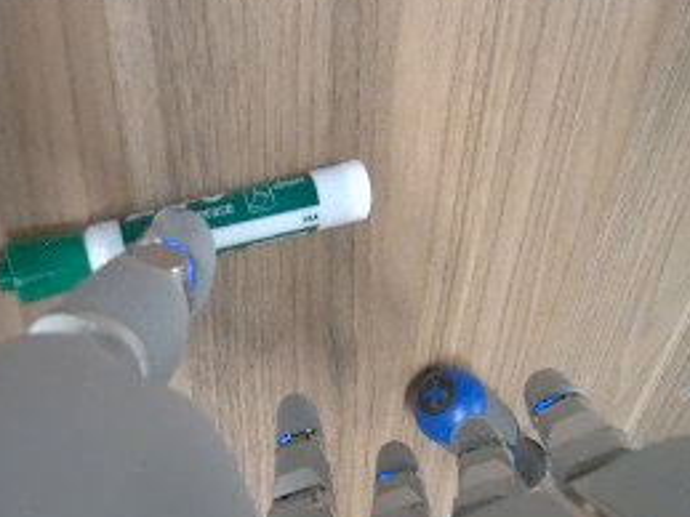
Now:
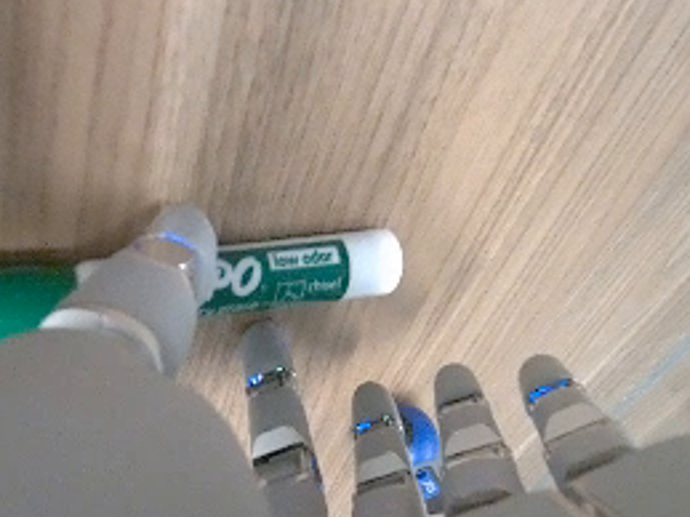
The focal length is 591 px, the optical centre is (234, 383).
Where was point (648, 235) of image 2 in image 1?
[669, 152]
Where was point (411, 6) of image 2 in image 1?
[304, 4]
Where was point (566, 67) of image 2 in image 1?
[478, 15]
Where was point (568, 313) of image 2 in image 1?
[611, 251]
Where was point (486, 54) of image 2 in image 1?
[390, 24]
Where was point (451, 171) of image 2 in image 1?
[402, 130]
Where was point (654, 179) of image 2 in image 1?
[641, 94]
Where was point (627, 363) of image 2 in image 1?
out of view
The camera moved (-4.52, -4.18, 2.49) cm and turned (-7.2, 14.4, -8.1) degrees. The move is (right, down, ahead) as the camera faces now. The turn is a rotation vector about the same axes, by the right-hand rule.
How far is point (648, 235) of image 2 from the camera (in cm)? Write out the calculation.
Match in image 1: (669, 152)
Lens distortion: small, but non-square pixels can throw off triangulation
Depth ≈ 24.7 cm
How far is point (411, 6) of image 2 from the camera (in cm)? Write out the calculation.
Match in image 1: (304, 4)
Lens distortion: small, but non-square pixels can throw off triangulation
Depth ≈ 13.2 cm
